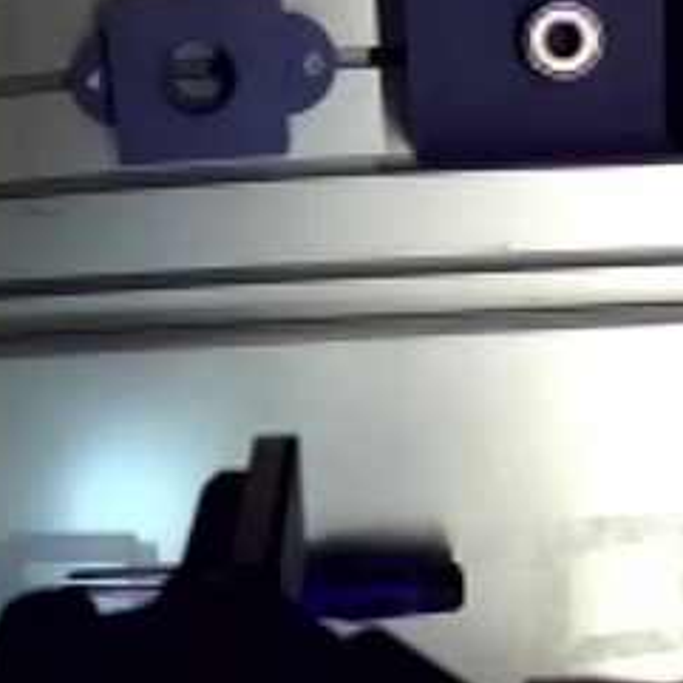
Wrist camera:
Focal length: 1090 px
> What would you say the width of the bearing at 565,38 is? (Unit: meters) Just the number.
0.036
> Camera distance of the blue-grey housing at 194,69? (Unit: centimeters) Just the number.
46.7
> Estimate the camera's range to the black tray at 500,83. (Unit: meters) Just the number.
0.471
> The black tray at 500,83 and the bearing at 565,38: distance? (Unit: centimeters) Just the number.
3.5
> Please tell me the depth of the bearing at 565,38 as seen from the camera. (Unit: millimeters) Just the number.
460
